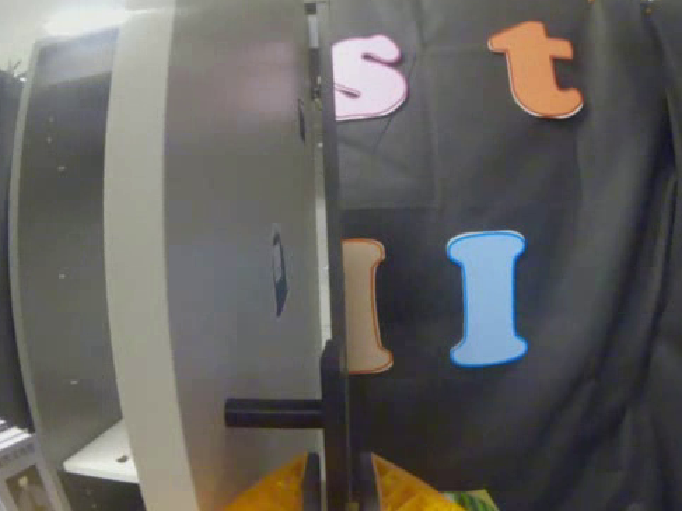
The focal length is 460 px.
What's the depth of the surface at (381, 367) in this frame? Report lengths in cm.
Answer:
about 85.6 centimeters
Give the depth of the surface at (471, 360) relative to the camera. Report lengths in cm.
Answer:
about 82.1 centimeters
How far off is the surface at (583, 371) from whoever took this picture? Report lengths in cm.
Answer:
about 75.9 centimeters
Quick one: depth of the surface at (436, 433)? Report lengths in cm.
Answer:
about 84.8 centimeters
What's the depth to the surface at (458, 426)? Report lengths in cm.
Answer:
about 83.7 centimeters
